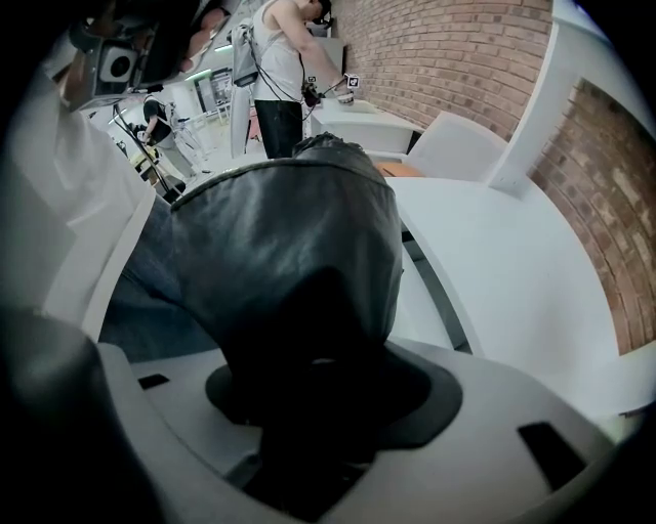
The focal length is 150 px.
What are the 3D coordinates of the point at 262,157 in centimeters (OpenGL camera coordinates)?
(-102.7, 156.8, -197.9)

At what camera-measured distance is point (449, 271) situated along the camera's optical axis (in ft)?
0.48

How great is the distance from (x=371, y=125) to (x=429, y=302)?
31.89 inches

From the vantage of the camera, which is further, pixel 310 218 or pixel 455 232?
pixel 455 232

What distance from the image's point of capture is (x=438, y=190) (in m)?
0.23

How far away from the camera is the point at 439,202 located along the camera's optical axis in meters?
0.21

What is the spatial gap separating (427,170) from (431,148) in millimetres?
114

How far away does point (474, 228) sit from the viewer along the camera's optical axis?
187mm

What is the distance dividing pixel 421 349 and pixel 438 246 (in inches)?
5.36

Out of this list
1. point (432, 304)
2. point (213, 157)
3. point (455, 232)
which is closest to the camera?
point (455, 232)

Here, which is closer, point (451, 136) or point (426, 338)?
point (426, 338)

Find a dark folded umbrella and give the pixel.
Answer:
(287, 225)

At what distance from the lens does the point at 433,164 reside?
23.92 inches

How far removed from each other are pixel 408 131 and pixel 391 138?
111 millimetres

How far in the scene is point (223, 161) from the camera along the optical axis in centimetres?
201.7

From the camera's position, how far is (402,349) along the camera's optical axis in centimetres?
7.9

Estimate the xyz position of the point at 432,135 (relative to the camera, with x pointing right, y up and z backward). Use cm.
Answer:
(49.9, 62.4, -56.7)

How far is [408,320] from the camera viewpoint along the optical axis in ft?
0.95
